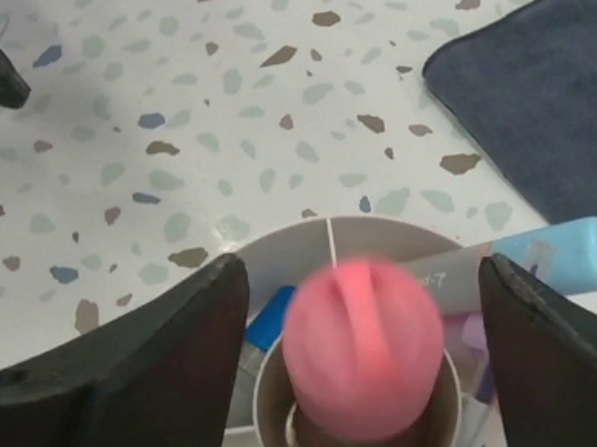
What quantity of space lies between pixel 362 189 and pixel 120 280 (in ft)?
0.455

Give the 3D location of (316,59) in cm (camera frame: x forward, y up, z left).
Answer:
(39.0, 10.7, -1.2)

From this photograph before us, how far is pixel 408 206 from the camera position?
1.110ft

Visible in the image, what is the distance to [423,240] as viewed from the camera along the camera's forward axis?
230mm

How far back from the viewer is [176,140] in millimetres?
367

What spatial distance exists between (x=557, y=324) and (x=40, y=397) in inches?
2.92

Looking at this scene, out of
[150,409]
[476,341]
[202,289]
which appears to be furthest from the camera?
[476,341]

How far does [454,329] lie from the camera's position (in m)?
0.217

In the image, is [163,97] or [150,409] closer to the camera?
[150,409]

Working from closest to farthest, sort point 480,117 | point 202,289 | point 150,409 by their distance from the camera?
point 150,409, point 202,289, point 480,117

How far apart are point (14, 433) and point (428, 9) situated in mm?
400

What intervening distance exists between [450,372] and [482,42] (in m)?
0.252

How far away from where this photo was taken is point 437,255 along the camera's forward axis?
0.229 metres

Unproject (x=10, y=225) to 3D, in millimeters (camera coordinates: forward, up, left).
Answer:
(348, 0, 156)

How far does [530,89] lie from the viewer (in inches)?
14.00

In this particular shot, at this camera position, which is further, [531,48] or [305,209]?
[531,48]

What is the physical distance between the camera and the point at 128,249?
1.106ft

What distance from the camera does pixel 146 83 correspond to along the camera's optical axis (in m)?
0.388

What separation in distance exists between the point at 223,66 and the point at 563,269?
0.898ft

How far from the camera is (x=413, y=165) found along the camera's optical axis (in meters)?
0.350

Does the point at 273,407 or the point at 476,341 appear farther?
the point at 476,341

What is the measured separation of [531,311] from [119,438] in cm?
6.9

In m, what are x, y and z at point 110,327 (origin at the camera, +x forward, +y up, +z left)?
(0.103, -0.017, 0.030)
